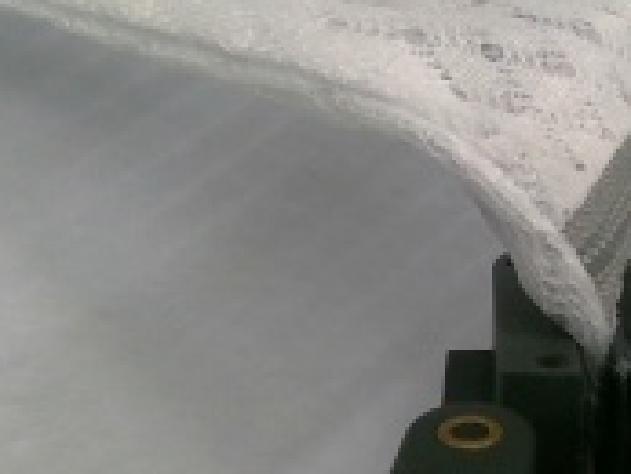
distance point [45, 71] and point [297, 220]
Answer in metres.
0.045 m
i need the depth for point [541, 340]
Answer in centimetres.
8.2 cm
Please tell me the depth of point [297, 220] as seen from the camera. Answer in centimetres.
13.6 cm
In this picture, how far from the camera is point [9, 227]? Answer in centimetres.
12.8 cm
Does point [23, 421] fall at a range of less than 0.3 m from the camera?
yep
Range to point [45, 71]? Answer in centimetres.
13.8 cm
